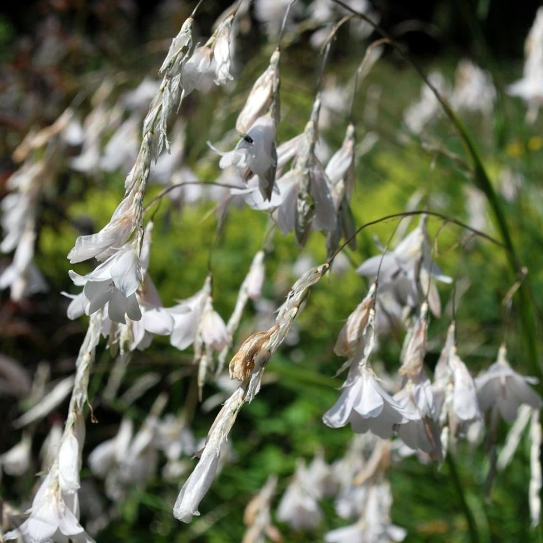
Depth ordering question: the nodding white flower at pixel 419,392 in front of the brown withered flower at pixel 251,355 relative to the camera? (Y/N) N.
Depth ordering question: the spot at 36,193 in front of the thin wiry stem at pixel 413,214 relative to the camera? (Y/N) N.
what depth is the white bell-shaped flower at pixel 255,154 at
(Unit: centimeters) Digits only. 44.9
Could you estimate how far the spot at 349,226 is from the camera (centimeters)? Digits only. 51.2
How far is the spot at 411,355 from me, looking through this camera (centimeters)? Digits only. 48.8
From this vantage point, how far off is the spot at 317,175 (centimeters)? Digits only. 47.9
